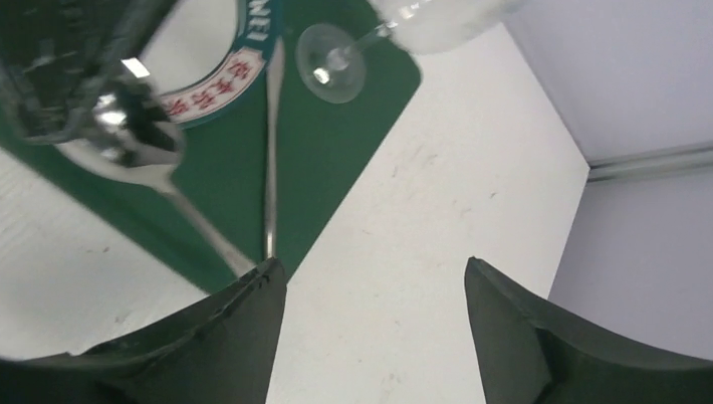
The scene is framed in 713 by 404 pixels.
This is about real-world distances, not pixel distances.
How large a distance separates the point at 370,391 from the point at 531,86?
446 mm

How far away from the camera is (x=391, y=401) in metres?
0.386

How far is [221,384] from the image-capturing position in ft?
0.290

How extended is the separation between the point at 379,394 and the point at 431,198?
0.195 meters

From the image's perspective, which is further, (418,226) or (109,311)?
(418,226)

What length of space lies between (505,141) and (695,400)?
520mm

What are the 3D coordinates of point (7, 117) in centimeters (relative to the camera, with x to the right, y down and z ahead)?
(-19.3, -4.7, 25.0)

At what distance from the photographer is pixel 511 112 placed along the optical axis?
54.7 cm

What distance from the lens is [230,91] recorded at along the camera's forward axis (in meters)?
0.297

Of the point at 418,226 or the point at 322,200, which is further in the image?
the point at 418,226

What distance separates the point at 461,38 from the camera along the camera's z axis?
270 mm

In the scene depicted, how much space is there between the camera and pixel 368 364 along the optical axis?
0.376 m

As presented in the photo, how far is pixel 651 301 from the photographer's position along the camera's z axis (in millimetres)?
501

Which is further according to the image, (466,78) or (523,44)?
(523,44)

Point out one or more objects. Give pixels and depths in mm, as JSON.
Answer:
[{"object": "long silver knife", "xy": [272, 141], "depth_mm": 341}, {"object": "stem", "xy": [445, 6], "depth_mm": 257}, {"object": "shiny silver metal spoon", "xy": [139, 146], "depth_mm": 141}]

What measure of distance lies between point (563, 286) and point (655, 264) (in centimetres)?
11.7

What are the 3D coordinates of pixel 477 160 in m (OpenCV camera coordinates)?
(0.140, -0.048, 0.497)

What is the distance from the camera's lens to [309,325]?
347 mm
